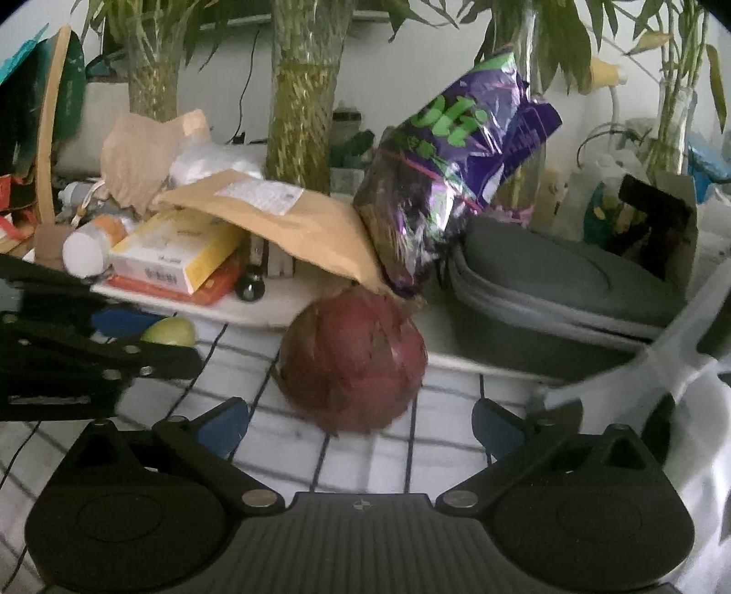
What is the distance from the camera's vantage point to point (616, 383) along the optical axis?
164mm

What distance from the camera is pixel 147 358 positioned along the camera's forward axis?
13.1 cm

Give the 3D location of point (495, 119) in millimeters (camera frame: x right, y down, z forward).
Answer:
(102, -150, 213)

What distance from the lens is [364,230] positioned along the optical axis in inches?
11.18

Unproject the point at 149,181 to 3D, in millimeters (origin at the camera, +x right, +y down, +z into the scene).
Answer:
(-224, -145, 292)

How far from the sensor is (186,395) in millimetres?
187

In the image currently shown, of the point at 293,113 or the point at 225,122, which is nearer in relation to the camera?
the point at 293,113

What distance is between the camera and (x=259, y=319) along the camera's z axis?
0.779ft

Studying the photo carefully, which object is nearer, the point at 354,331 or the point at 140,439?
the point at 140,439

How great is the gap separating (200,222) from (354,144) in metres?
0.415

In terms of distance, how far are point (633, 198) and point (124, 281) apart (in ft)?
1.631

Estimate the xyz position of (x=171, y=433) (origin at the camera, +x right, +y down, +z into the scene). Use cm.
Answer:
(-5.0, 3.1, 7.7)

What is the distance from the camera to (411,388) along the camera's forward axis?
159 mm

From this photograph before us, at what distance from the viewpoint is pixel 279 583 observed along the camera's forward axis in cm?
3.5

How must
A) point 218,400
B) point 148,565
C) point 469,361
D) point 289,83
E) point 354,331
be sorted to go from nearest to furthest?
point 148,565
point 354,331
point 218,400
point 469,361
point 289,83

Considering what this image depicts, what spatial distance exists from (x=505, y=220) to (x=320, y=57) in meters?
0.247

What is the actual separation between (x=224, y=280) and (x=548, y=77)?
0.411 m

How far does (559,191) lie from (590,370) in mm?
395

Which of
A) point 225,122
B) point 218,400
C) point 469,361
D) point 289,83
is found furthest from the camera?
point 225,122

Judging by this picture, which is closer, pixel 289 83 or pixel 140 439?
pixel 140 439

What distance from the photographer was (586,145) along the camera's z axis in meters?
0.628

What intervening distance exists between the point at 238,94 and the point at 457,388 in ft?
3.057

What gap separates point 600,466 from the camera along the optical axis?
5.6cm
